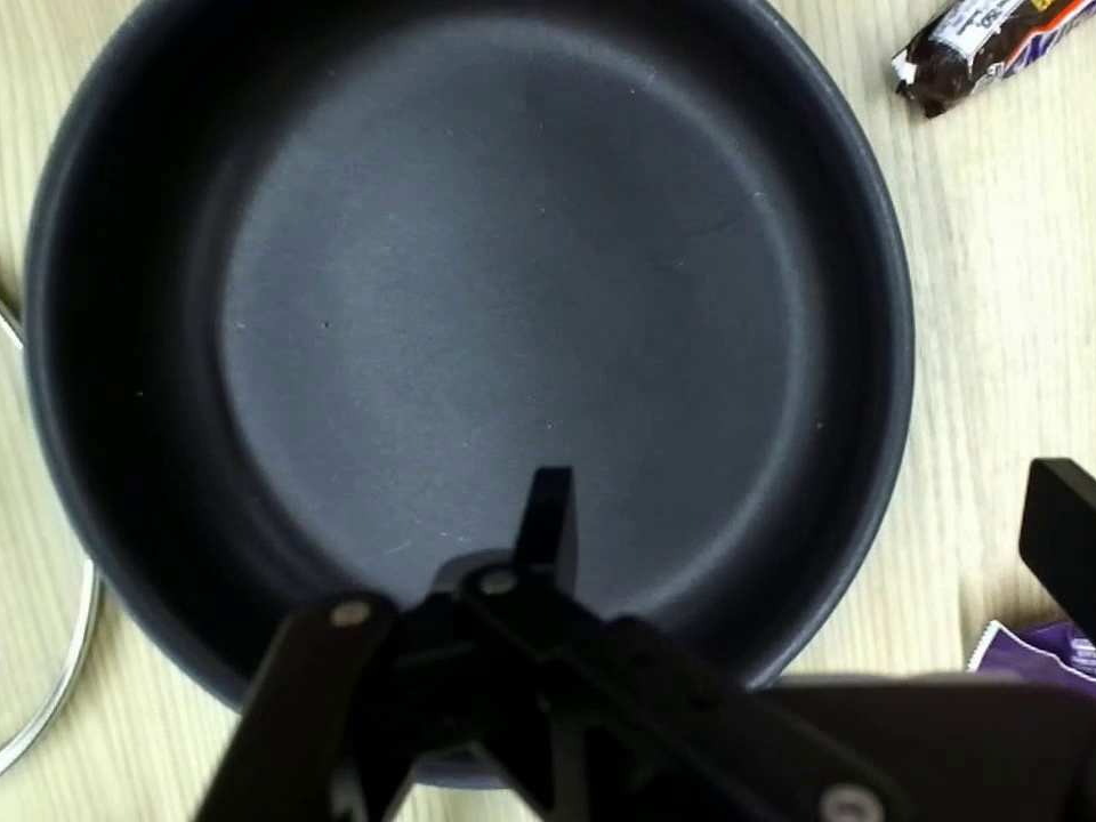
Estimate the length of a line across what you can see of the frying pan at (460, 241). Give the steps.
Physical size ~ 27.8 cm
Edge pixels: (27, 352), (911, 352)
Size in pixels = 911 - 27 = 884 px
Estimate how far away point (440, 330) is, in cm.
31.3
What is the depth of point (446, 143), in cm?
30.2
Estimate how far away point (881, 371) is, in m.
0.248
